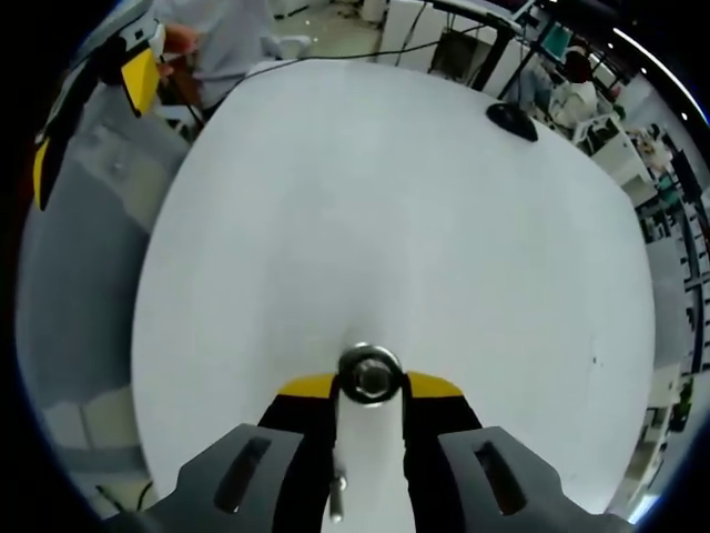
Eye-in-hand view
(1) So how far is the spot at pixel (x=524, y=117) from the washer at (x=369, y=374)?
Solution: The distance is about 43.2cm.
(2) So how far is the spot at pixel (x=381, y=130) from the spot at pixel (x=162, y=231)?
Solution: The distance is about 26.9cm.
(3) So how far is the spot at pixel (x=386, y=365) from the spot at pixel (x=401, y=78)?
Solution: The distance is about 40.8cm.
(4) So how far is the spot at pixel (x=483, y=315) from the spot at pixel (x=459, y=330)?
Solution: The distance is about 2.9cm.
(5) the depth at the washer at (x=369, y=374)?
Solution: The camera is 11.1cm from the washer at (x=369, y=374).
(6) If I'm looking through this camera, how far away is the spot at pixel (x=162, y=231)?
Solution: I'd say 17.8cm.
